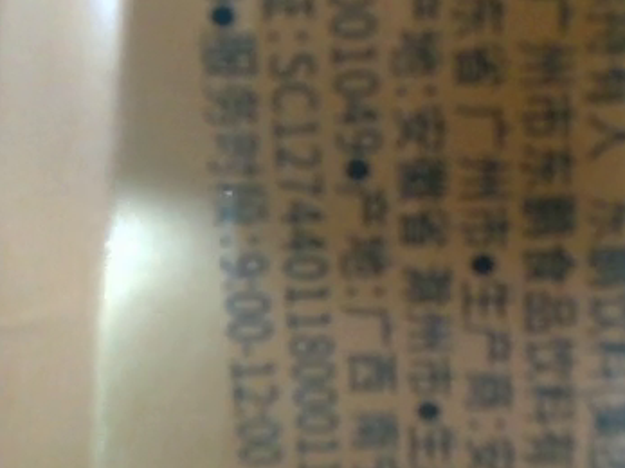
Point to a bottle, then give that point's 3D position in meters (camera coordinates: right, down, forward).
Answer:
(51, 200), at (-0.025, -0.003, 0.071)

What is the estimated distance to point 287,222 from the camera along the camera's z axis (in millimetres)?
65

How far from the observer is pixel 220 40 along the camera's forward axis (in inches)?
2.55

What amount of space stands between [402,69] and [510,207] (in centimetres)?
1.6

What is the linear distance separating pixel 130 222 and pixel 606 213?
4.4 centimetres

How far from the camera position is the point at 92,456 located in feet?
0.234

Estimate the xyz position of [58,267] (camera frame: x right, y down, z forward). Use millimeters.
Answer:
(-24, 3, 71)

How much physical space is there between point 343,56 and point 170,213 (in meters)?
0.022

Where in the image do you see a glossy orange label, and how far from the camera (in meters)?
[427,200], 0.063 meters

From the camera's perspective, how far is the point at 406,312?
0.210 feet

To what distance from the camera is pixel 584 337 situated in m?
0.063

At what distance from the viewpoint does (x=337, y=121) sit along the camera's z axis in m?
0.063

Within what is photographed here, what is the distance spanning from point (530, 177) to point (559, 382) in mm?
19

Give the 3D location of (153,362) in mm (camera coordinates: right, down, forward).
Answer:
(-15, 12, 69)

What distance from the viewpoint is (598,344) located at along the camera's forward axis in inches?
2.47

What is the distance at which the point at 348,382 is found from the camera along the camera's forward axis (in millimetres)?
65
